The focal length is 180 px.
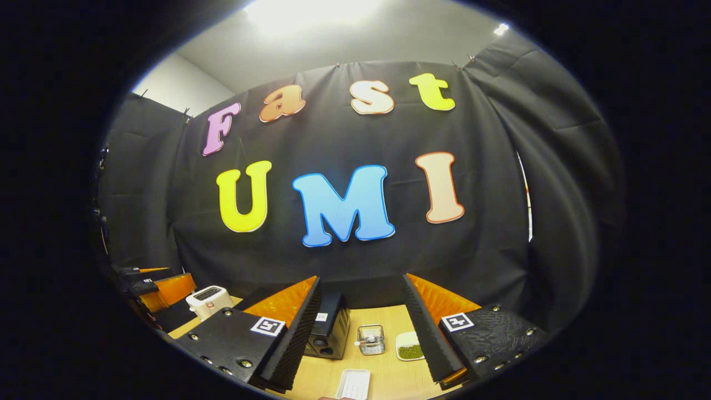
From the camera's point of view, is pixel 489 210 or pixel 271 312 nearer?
pixel 271 312

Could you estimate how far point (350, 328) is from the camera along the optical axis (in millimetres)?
491

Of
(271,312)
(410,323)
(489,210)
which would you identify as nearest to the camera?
(271,312)

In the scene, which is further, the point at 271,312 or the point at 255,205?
the point at 255,205

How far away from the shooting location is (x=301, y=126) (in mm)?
658

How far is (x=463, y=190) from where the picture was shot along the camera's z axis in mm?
634

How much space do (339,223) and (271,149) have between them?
450mm

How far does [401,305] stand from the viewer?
23.44 inches

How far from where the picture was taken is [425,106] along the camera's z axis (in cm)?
65.4

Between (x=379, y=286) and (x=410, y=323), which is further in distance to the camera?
(x=379, y=286)

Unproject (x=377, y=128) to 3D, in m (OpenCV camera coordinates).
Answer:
(0.082, -0.344, 0.658)

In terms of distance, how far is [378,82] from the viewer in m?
0.662

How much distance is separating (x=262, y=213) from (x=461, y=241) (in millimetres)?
821

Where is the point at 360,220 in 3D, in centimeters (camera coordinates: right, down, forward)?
(1.4, 6.9, 65.5)

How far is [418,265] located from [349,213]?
13.92 inches

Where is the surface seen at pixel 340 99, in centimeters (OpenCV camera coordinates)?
(-7.2, -52.2, 66.2)

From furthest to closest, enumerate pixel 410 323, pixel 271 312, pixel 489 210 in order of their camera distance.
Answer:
1. pixel 489 210
2. pixel 410 323
3. pixel 271 312

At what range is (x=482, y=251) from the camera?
0.596m

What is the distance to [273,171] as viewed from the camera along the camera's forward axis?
65.7 centimetres

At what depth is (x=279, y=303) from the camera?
95 millimetres

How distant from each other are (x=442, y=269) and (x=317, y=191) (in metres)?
0.611

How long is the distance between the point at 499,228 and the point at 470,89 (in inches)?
32.49

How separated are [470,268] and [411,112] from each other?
31.75 inches
